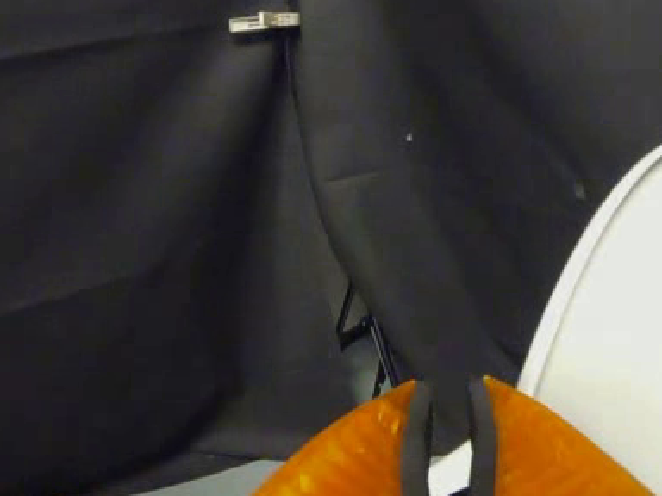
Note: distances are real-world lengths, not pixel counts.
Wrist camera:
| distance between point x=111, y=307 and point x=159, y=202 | 8.2 inches |
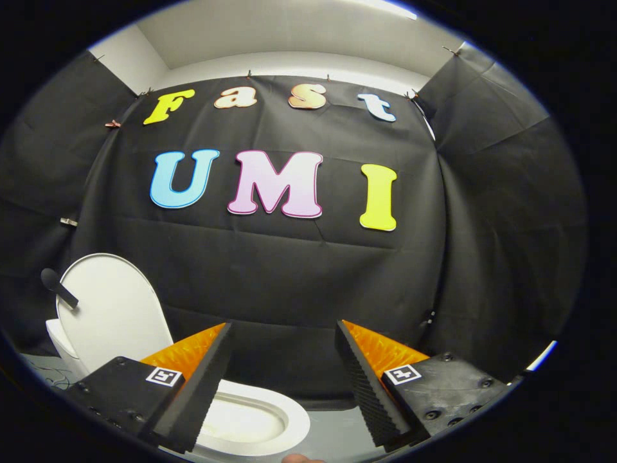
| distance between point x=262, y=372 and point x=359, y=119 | 56.3 inches |
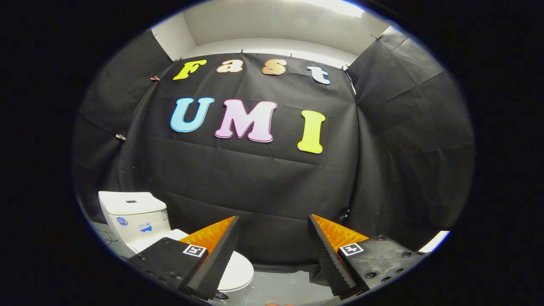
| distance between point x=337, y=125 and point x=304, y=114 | 10.4 inches |
